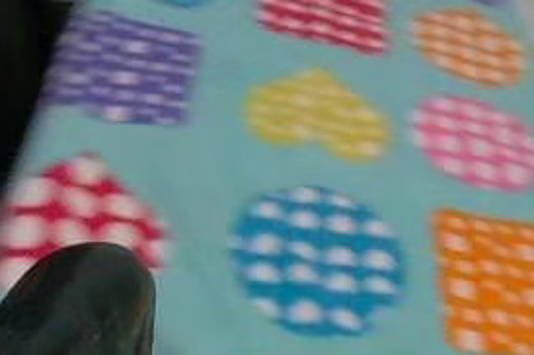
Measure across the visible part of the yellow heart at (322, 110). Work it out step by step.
Real size ≈ 12.3 cm
Endpoints: (249, 95), (388, 125)
Apparent size = √((388 - 249)² + (125 - 95)²) = 142 px
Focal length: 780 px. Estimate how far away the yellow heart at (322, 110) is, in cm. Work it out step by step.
Distance = focal length × real size / apparent size = 780 × 12.3 / 142 = 67.6 cm
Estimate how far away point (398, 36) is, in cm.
79.2
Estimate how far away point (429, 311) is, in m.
0.555
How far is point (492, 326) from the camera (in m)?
0.562
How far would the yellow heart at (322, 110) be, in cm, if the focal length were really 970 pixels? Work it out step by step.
Distance = focal length × real size / apparent size = 970 × 12.3 / 142 = 84.0 cm
